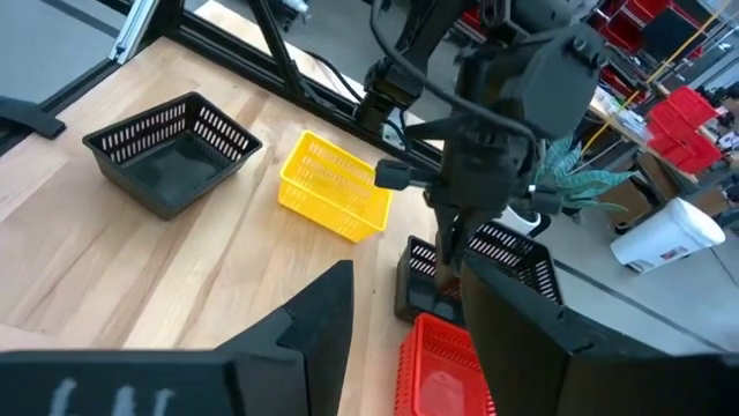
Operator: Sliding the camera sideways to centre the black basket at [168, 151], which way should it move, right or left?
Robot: left
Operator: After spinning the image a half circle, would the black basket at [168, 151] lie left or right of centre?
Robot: right
